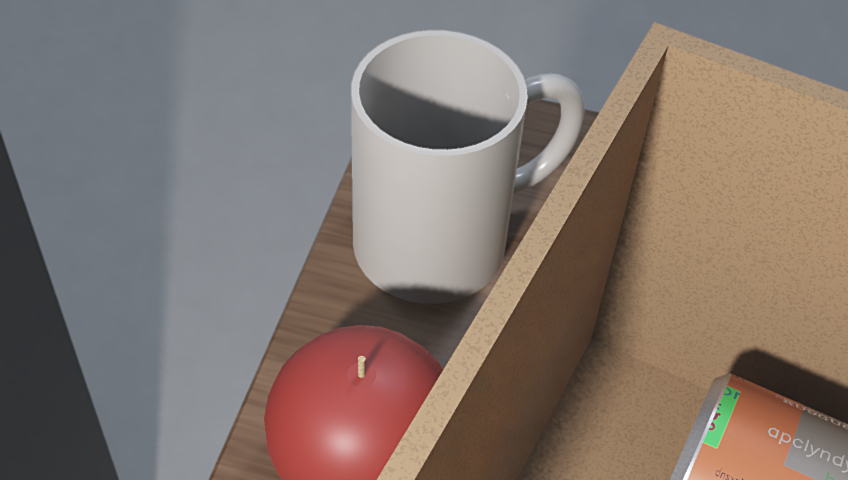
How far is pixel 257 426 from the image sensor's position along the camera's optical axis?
487 mm

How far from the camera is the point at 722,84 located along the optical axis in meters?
0.386

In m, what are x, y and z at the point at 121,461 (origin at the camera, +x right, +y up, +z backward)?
(-0.351, -0.257, -1.413)

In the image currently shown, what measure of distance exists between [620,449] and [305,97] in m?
1.360

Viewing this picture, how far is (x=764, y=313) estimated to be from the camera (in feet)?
1.487

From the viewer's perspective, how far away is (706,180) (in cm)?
41.9

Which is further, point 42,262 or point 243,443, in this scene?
point 42,262

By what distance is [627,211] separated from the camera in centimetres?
44.9

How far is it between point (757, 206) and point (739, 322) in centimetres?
6.4

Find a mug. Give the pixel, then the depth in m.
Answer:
(451, 196), 0.472 m

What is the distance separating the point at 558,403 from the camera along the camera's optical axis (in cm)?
49.6

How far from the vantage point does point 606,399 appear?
49.8 cm

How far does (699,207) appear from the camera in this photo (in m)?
0.430

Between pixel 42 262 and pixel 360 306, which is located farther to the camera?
pixel 42 262

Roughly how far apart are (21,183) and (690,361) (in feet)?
4.427

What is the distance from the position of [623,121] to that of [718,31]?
1.627 m

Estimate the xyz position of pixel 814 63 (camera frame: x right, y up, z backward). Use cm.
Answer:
(60.1, 27.2, -187.6)

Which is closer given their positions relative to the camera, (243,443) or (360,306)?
(243,443)
